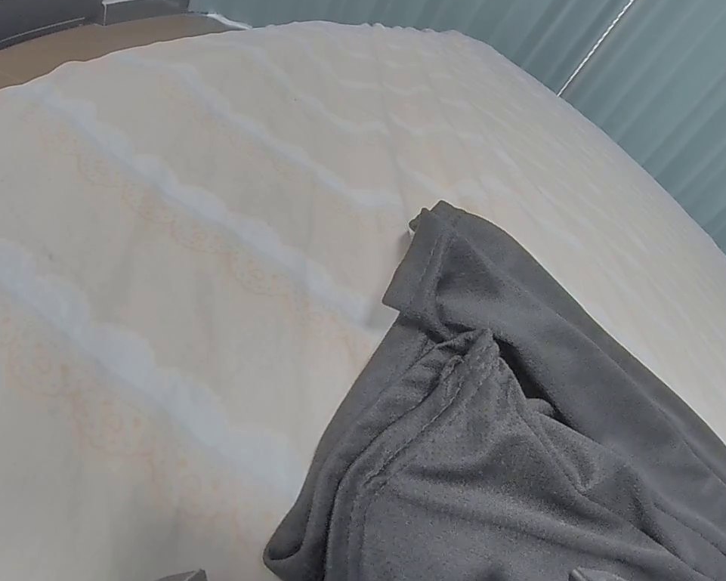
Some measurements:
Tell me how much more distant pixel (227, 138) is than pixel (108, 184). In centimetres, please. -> 5.7 centimetres
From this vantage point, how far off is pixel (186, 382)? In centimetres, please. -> 11.4 centimetres
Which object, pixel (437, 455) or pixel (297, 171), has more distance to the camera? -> Pixel (297, 171)
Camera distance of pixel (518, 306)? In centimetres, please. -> 18.3 centimetres
